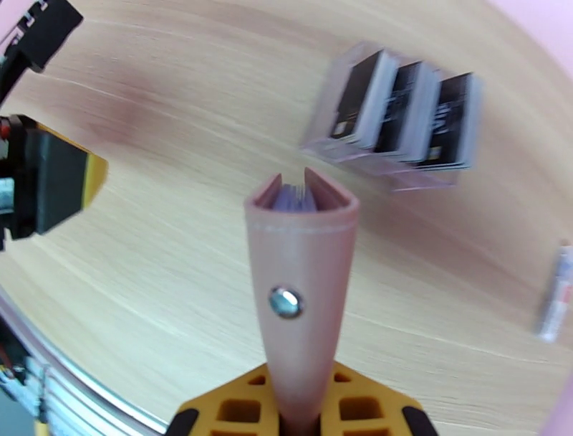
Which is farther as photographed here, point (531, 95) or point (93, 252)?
point (531, 95)

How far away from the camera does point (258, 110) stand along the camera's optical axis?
254 millimetres

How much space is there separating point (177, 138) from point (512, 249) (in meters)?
0.36

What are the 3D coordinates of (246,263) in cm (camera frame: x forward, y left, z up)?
(24.6, 4.0, -3.1)

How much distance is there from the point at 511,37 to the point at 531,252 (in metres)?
0.32

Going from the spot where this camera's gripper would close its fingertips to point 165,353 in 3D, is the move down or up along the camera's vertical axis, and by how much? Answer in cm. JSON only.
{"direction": "down", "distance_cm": 6.7}

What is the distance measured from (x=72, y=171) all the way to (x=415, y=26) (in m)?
0.36

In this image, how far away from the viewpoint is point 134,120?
0.810ft

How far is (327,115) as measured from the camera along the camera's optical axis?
0.25 metres

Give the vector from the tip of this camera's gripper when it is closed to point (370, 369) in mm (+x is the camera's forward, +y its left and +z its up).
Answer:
(157, -66, -83)

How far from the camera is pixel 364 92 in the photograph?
0.674ft

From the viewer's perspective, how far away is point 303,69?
0.26 metres

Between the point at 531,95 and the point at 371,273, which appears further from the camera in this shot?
the point at 531,95

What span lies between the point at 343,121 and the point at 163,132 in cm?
16.1

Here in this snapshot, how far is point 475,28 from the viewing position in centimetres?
28.0

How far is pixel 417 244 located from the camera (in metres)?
0.26

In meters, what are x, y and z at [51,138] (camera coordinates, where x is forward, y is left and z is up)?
(0.114, 0.134, 0.047)

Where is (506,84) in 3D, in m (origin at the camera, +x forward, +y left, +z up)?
(0.276, -0.270, 0.179)

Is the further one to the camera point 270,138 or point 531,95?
point 531,95

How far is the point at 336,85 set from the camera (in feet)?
0.85

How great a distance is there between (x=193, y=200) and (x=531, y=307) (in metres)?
0.39

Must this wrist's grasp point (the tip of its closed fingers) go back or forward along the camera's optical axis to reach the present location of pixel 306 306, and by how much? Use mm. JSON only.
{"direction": "back", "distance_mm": 39}

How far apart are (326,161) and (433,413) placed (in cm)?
28.4

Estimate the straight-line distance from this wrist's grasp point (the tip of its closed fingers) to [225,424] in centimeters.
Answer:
3.8

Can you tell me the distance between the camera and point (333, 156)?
0.781 feet
